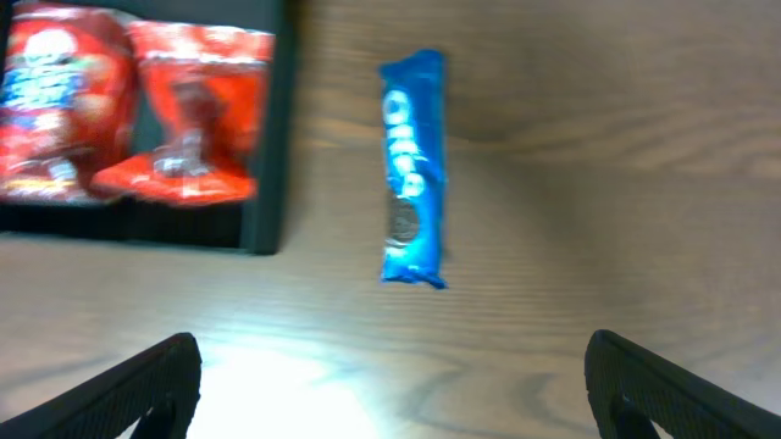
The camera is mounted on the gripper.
In the robot's wrist image, does the tool tip move up or down to aim at the red berry bag @ (x=201, y=61)? -> up
Could you tell me how far to the left or right the blue Oreo pack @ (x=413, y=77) is from the fingers? Use inches. -> 0.7 to the right
In this wrist-cam shot, is the red berry bag @ (x=201, y=61) on the left or the right side of the fingers? -> left
Which way, up or down in the wrist camera picture, should the jaws move so they point straight at the blue Oreo pack? -> up
